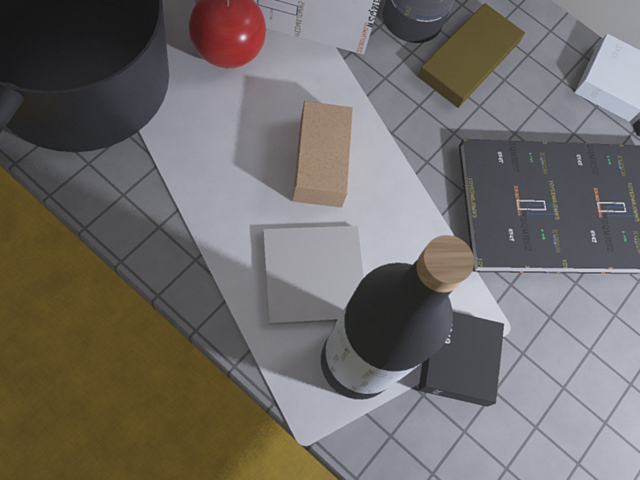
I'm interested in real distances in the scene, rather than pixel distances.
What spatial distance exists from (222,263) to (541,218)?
34.5 cm

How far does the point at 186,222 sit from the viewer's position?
2.317ft

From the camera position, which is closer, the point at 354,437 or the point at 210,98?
the point at 354,437

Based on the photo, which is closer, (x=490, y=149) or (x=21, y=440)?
(x=490, y=149)

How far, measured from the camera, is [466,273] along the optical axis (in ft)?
1.298

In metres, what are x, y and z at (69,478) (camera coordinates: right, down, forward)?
(-0.486, 0.463, 1.326)

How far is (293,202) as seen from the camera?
72.9 centimetres

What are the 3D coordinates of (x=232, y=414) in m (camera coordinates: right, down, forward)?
(-0.180, 0.358, 1.407)

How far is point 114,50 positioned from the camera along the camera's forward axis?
76.5 centimetres

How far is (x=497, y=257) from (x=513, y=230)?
3.7cm

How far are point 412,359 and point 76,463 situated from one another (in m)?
1.067

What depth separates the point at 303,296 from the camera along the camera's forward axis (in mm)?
684

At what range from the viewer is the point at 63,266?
1475mm

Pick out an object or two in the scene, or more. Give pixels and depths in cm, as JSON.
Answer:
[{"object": "bottle", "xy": [395, 320], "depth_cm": 46.2}, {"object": "tile", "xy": [310, 273], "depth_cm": 69.4}]

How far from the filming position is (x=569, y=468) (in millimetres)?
665

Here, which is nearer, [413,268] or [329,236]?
[413,268]

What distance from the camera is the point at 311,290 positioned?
68.7 cm

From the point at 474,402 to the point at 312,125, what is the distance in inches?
12.82
